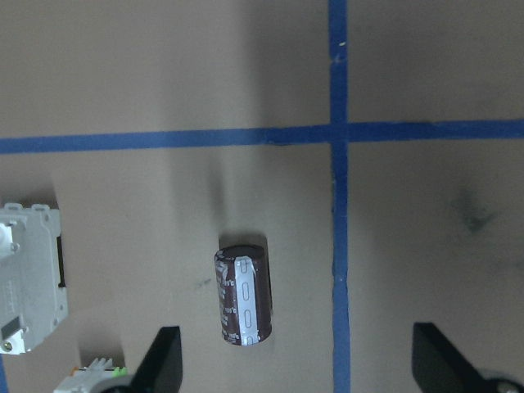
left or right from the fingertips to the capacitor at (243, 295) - left
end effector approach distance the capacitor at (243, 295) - 1.9 inches
